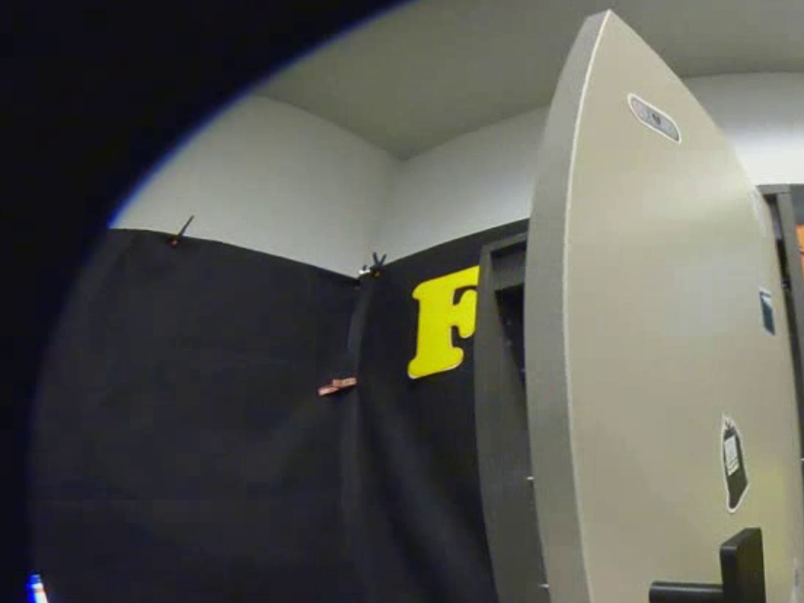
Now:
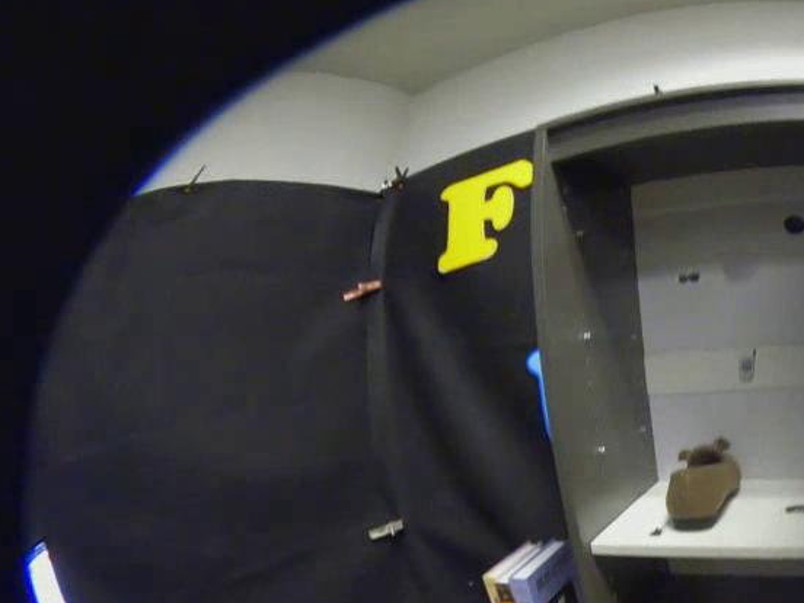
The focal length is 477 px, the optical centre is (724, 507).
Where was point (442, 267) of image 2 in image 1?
[411, 372]
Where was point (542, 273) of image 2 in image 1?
[485, 407]
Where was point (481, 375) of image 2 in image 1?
[446, 487]
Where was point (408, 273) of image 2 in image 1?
[381, 372]
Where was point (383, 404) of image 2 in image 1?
[355, 502]
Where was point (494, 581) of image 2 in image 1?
out of view
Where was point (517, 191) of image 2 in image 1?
[483, 299]
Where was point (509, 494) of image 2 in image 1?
out of view
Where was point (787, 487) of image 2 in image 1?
out of view
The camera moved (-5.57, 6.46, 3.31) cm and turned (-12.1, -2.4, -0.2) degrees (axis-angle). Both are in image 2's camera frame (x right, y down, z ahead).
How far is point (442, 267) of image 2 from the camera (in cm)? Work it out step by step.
Same point in image 1: (411, 372)
Lens distortion: too large to triangulate
Depth by eye ≈ 77.6 cm
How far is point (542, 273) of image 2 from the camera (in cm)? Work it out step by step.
Same point in image 1: (485, 407)
Lens distortion: too large to triangulate
Depth by eye ≈ 41.4 cm
